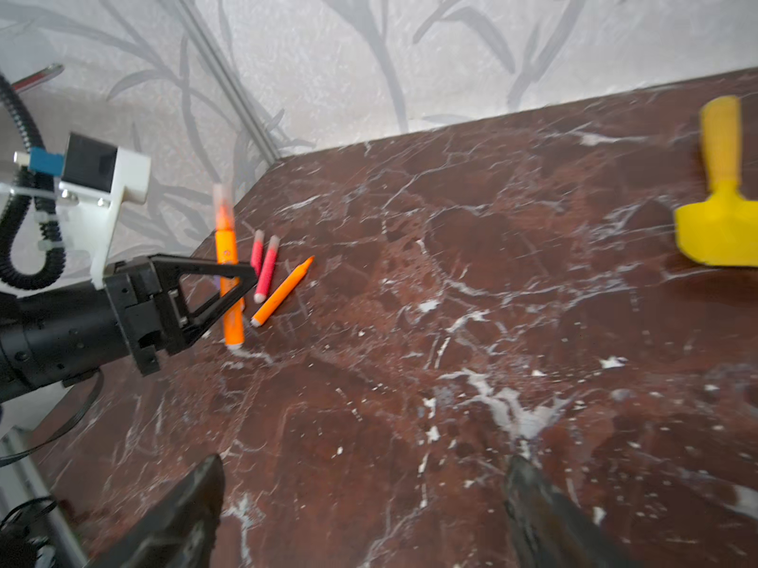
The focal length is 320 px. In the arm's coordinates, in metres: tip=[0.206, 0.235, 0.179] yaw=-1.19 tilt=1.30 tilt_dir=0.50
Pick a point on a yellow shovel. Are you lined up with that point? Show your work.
Yellow shovel: pixel (733, 231)
Going straight down, the gripper lands at: (467, 559)
Error right in the picture ≈ 0.256 m
Error up in the picture ≈ 0.175 m
Picture right, in the arm's axes = (cos(yaw), sin(yaw)) = (cos(-1.19), sin(-1.19)) = (0.372, -0.928)
Picture up, in the arm's axes = (-sin(yaw), cos(yaw)) = (0.928, 0.372)
Move = error right * picture right + error up * picture up = 0.256 * (0.372, -0.928) + 0.175 * (0.928, 0.372) = (0.258, -0.172) m
Target = tip + move = (0.206, 0.235) + (0.258, -0.172) = (0.464, 0.063) m
Length of the move = sqrt(0.258^2 + (-0.172)^2) = 0.310 m
Lined up (within 0.02 m)? 0.310 >= 0.02, so no
